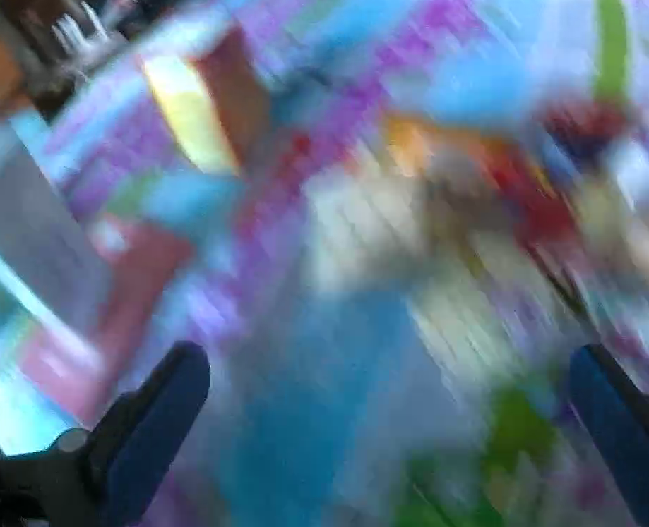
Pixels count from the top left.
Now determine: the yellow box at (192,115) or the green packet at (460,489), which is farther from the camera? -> The yellow box
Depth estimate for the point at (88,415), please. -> 27.5 cm
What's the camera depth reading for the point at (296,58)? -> 53.7 cm
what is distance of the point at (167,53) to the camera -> 33.1 cm
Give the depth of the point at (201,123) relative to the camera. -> 38.3 cm
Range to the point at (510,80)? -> 37.4 cm
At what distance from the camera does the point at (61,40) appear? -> 138.4 cm
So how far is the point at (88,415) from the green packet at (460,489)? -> 25.6 cm
